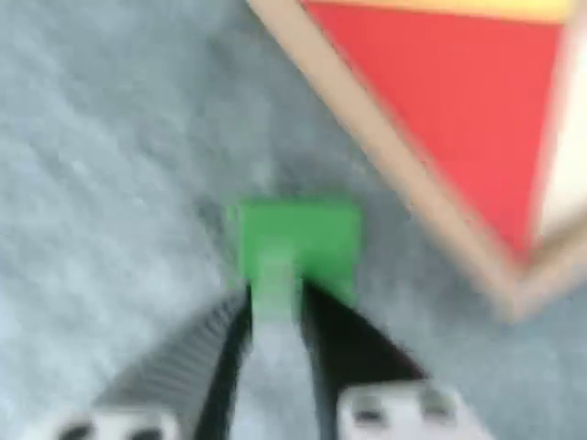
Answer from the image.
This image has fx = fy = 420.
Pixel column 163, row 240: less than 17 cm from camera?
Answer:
yes
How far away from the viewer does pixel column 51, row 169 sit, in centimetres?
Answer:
11.9 cm
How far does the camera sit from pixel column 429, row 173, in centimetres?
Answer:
10.4 cm
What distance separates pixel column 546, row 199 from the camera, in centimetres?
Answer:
11.2 cm
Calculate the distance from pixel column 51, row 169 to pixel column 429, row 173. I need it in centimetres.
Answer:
10.4 cm
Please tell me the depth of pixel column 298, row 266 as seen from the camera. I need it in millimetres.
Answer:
116 mm
